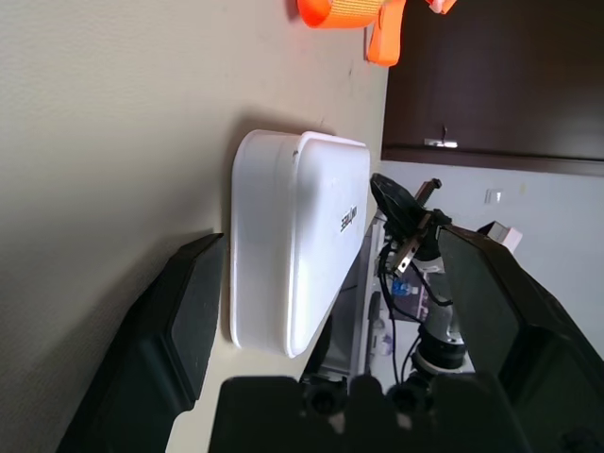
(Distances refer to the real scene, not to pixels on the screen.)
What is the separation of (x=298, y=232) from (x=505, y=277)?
2.64 inches

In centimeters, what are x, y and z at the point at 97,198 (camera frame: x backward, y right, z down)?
(-7.9, -4.3, -0.6)

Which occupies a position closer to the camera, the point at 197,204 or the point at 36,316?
the point at 36,316

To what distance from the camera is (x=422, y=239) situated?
0.438 metres

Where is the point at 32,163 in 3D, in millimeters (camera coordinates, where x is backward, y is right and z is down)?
(-64, -47, -11)

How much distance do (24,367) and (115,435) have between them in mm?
22

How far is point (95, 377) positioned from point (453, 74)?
1.915 m

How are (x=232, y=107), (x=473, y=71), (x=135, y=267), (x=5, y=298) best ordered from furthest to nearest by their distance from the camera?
1. (x=473, y=71)
2. (x=232, y=107)
3. (x=135, y=267)
4. (x=5, y=298)

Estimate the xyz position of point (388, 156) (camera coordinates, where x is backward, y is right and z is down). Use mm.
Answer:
(-1844, 426, -350)

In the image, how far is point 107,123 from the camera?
7.8 centimetres

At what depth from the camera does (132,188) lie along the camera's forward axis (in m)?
0.088

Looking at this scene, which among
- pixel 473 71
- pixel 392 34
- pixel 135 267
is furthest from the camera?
pixel 473 71

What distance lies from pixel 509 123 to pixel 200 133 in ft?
6.162

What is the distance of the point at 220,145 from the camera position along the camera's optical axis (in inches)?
4.91

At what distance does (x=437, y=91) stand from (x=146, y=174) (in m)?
1.859

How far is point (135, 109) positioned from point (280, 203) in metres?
0.056

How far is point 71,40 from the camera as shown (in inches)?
2.66

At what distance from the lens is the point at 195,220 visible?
0.117 metres

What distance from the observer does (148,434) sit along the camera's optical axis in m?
0.074

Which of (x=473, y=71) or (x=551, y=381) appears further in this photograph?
(x=473, y=71)

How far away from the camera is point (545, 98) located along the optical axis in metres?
1.613

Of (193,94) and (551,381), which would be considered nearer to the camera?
(551,381)

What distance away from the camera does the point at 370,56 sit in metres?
0.401
